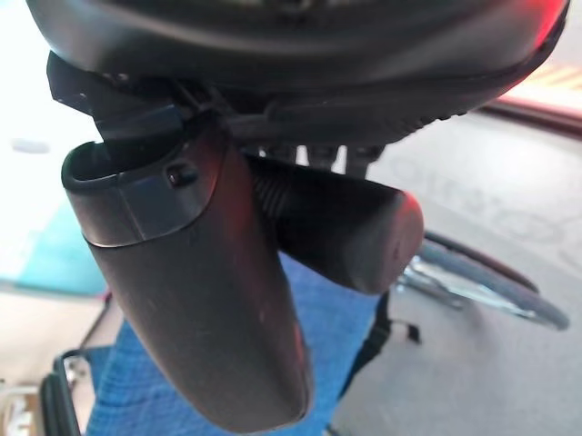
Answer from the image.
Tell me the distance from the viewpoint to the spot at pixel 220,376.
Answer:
7.6 centimetres.
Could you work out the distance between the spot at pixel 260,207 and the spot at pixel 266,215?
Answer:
0.5 centimetres.
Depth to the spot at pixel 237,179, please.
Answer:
6.8 centimetres.
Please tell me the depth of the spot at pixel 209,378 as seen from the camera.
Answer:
7.6 centimetres.
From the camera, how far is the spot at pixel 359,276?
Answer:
8.1 centimetres.
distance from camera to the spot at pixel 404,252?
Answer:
8.7 centimetres.
